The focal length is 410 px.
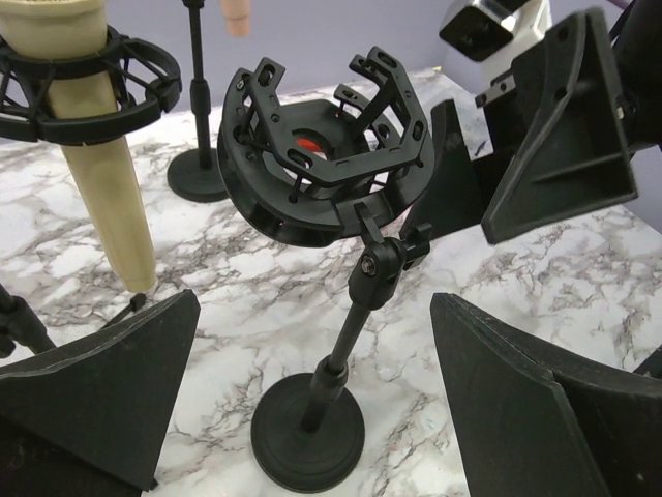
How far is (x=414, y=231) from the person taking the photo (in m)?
0.194

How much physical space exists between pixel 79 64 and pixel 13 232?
0.413 meters

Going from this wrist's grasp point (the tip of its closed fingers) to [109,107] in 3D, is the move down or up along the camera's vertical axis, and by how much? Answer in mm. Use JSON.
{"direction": "up", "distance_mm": 93}

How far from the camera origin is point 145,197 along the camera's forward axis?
555 mm

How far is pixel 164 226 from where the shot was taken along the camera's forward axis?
52.8cm

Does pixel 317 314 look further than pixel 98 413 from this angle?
Yes

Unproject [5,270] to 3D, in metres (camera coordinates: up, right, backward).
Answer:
(-0.019, -0.369, -0.451)

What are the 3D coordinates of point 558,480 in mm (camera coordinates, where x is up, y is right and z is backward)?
(-41, 40, -72)

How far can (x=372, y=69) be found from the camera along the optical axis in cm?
20.3

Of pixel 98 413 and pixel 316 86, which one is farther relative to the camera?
pixel 316 86

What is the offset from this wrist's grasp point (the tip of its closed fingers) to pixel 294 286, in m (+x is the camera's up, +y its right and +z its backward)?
(-0.022, -0.042, -0.352)

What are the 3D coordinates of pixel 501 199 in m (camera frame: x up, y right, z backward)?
(0.027, 0.084, -0.203)

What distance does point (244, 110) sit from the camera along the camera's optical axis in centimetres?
17.6

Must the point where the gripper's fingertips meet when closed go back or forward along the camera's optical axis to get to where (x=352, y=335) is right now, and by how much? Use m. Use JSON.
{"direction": "forward", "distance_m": 0.093}

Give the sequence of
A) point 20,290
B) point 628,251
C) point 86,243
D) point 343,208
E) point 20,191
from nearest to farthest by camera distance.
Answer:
point 343,208 → point 20,290 → point 86,243 → point 20,191 → point 628,251

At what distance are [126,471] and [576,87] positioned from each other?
248 mm

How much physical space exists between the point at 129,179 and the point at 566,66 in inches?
9.90

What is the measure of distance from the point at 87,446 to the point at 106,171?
0.609ft

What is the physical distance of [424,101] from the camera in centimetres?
85.7

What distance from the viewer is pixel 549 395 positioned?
7.1 cm

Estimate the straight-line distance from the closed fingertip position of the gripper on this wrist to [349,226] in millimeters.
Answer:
52

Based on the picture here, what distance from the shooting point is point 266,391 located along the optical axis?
40.3 centimetres

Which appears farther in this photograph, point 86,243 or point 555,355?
point 86,243

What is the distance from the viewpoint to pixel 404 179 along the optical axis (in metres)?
0.196

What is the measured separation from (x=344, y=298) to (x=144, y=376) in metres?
0.400

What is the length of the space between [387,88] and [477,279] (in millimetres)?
412

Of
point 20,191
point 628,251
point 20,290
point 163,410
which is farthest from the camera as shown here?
point 628,251
